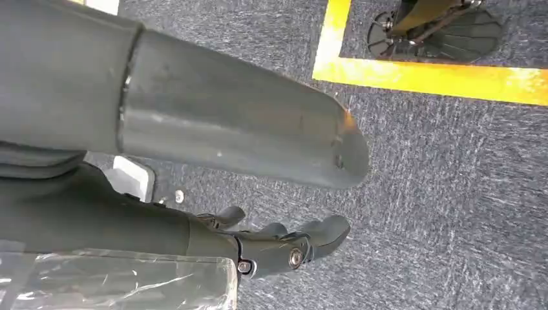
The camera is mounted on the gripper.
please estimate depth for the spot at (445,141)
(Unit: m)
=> 0.505m or so.
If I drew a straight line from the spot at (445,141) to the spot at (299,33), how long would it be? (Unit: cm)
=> Around 40.4cm, point to point.
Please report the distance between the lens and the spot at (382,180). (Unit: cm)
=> Depth: 56.7cm.
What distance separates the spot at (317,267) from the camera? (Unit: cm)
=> It's roughly 64.8cm from the lens.
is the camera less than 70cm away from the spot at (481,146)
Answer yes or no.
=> yes
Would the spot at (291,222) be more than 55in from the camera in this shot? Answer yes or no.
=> no
